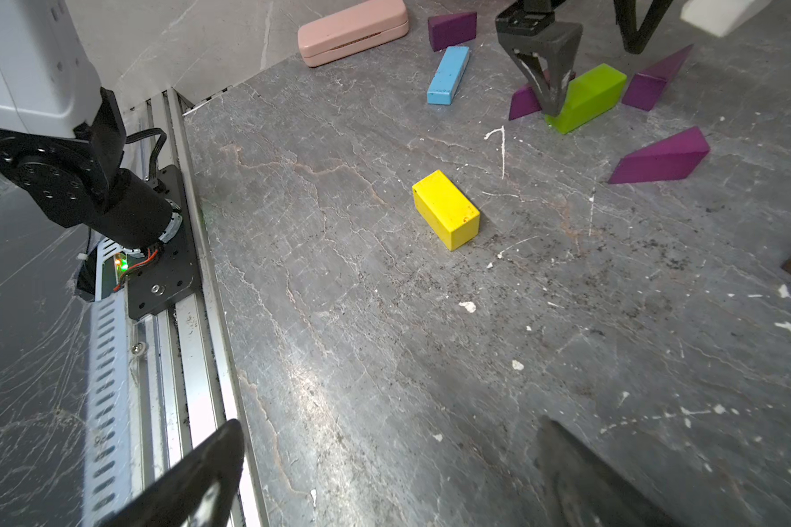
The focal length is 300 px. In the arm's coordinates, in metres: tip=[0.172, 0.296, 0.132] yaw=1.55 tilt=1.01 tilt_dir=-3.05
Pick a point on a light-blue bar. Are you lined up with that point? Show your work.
Light-blue bar: pixel (456, 55)
Where the gripper would land if lowered vertically: (428, 443)
Offset right in the picture ~ 0.054 m
Offset up in the picture ~ 0.386 m
Picture right, in the arm's axes = (cos(yaw), sin(yaw)) = (cos(1.55), sin(1.55)) = (0.021, 1.000)
Picture up, in the arm's axes = (-sin(yaw), cos(yaw)) = (-1.000, 0.021)
Move = offset right * picture right + offset up * picture up = 0.054 * (0.021, 1.000) + 0.386 * (-1.000, 0.021) = (-0.385, 0.062) m
Goal = tip + move = (0.172, 0.296) + (-0.385, 0.062) = (-0.213, 0.358) m
Length of the move = sqrt((-0.385)**2 + 0.062**2) = 0.390 m
Lined up (within 0.02 m)? 0.390 >= 0.02, so no
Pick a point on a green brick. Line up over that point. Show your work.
Green brick: pixel (594, 92)
Where the gripper would land if lowered vertically: (428, 443)
Offset right in the picture ~ 0.168 m
Offset up in the picture ~ 0.264 m
Picture right, in the arm's axes = (cos(yaw), sin(yaw)) = (cos(1.55), sin(1.55)) = (0.021, 1.000)
Picture up, in the arm's axes = (-sin(yaw), cos(yaw)) = (-1.000, 0.021)
Move = offset right * picture right + offset up * picture up = 0.168 * (0.021, 1.000) + 0.264 * (-1.000, 0.021) = (-0.260, 0.174) m
Goal = tip + move = (0.172, 0.296) + (-0.260, 0.174) = (-0.088, 0.470) m
Length of the move = sqrt((-0.260)**2 + 0.174**2) = 0.313 m
Already lined up (within 0.02 m)? 0.313 >= 0.02, so no
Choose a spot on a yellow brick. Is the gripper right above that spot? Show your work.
Yellow brick: pixel (448, 211)
Where the gripper would land if lowered vertically: (428, 443)
Offset right in the picture ~ 0.025 m
Offset up in the picture ~ 0.154 m
Picture right, in the arm's axes = (cos(yaw), sin(yaw)) = (cos(1.55), sin(1.55)) = (0.021, 1.000)
Picture up, in the arm's axes = (-sin(yaw), cos(yaw)) = (-1.000, 0.021)
Move = offset right * picture right + offset up * picture up = 0.025 * (0.021, 1.000) + 0.154 * (-1.000, 0.021) = (-0.153, 0.028) m
Goal = tip + move = (0.172, 0.296) + (-0.153, 0.028) = (0.019, 0.324) m
Length of the move = sqrt((-0.153)**2 + 0.028**2) = 0.156 m
Lined up (within 0.02 m)? 0.156 >= 0.02, so no
